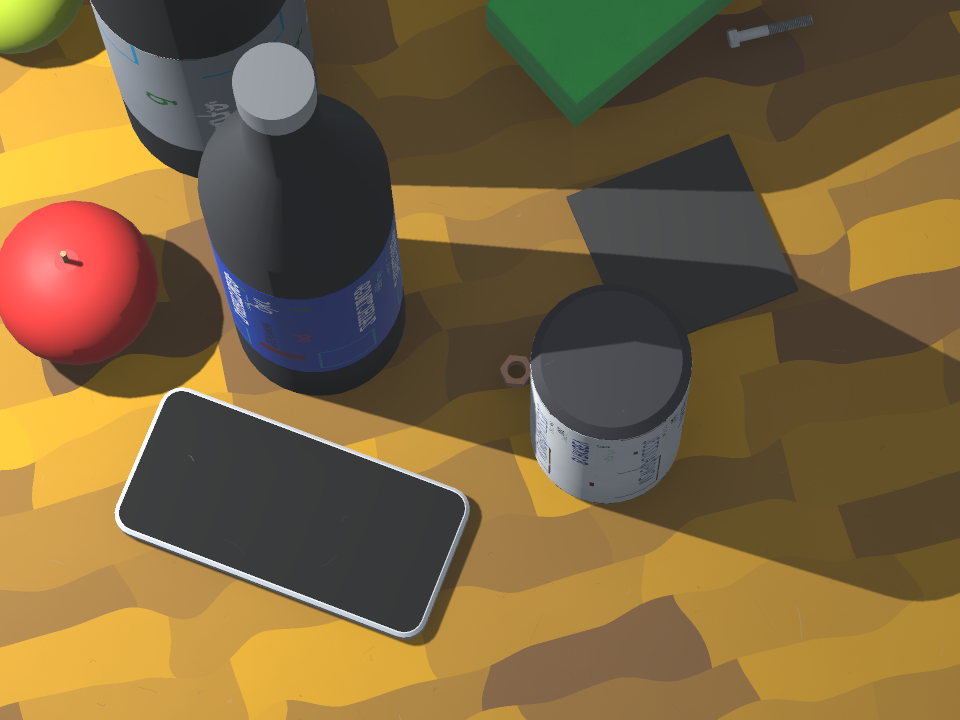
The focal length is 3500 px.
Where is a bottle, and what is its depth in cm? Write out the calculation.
Position in the image: (303, 228)
Edges: (208, 234), (393, 203)
Apparent size = sqrt((393 - 208)^2 + (234 - 203)^2) = 188 px
Real size: about 7.4 cm
Depth = focal length * real size / apparent size = 3500 * 7.4 / 188 = 137.8 cm
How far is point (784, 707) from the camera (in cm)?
150.9
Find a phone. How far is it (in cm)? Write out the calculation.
Position in the image: (293, 513)
Edges: (139, 454), (447, 571)
Apparent size = sqrt((447 - 139)^2 + (571 - 454)^2) = 329 px
Real size: about 14.5 cm
Depth = focal length * real size / apparent size = 3500 * 14.5 / 329 = 154.3 cm
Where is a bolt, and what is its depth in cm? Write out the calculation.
Position in the image: (766, 30)
Edges: (727, 39), (811, 18)
Apparent size = sqrt((811 - 727)^2 + (39 - 18)^2) = 87 px
Real size: about 4.0 cm
Depth = focal length * real size / apparent size = 3500 * 4.0 / 87 = 160.9 cm
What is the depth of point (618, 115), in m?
1.583
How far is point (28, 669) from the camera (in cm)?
151.8
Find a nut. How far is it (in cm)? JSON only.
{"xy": [512, 362], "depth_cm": 154.7}
